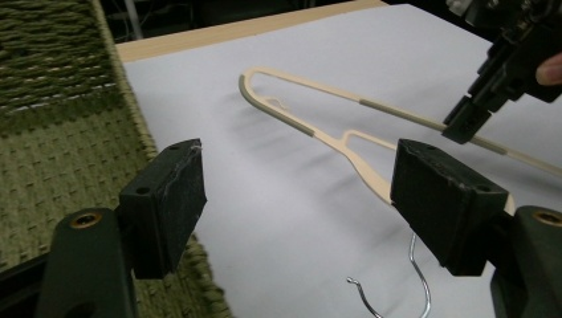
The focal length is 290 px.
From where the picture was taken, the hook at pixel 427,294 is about 8.9 inches away.
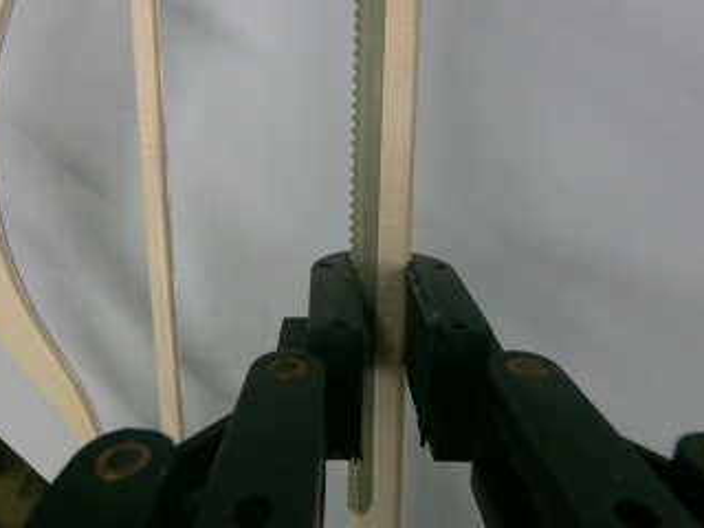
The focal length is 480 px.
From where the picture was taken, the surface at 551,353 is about 5.3 inches away.
